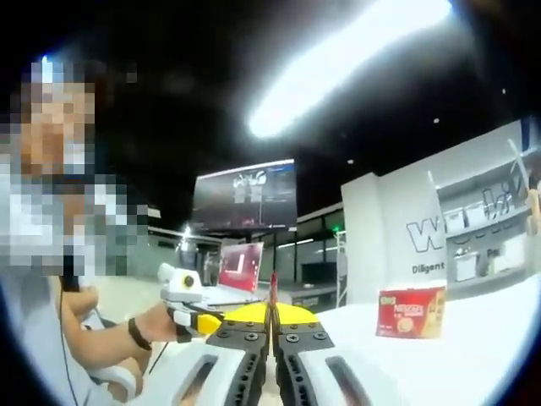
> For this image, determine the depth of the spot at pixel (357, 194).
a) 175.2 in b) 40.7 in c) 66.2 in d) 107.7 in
d
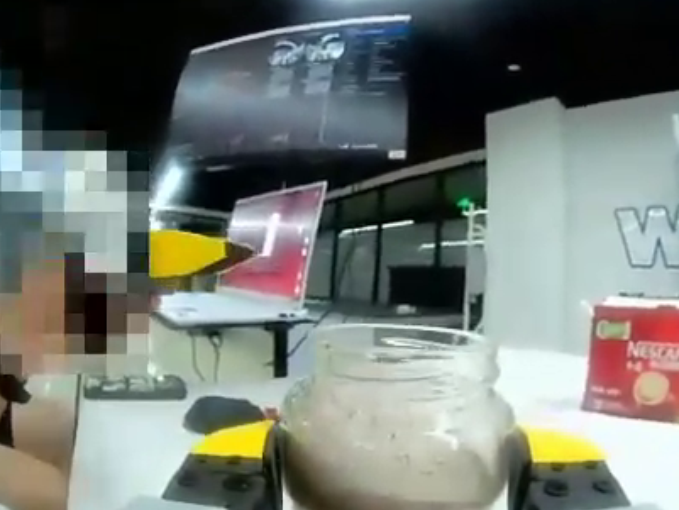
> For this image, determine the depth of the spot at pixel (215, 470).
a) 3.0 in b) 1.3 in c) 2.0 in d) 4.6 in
a
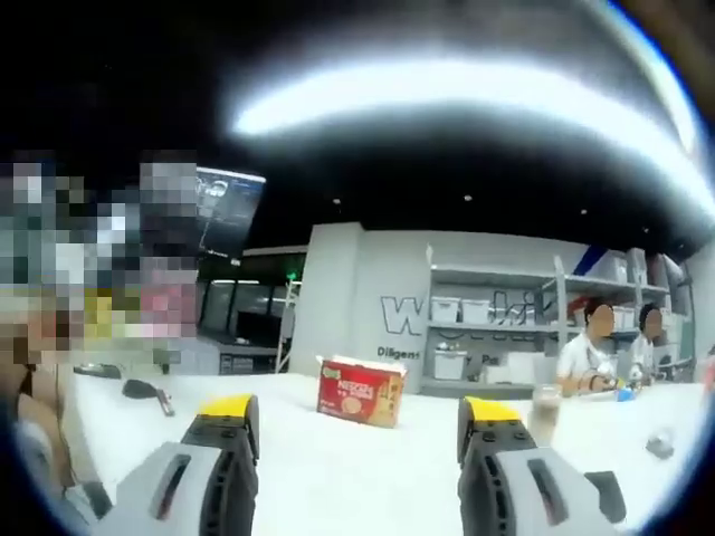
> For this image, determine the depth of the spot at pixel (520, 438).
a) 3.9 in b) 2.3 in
b
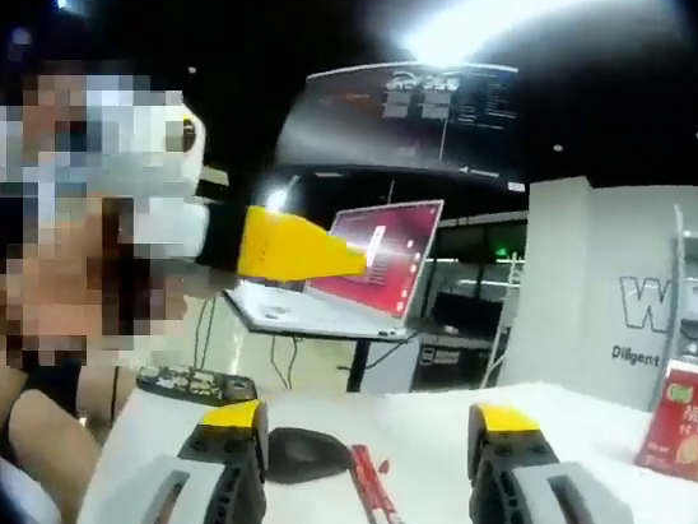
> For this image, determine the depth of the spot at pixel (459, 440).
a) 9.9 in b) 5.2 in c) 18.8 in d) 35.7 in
a
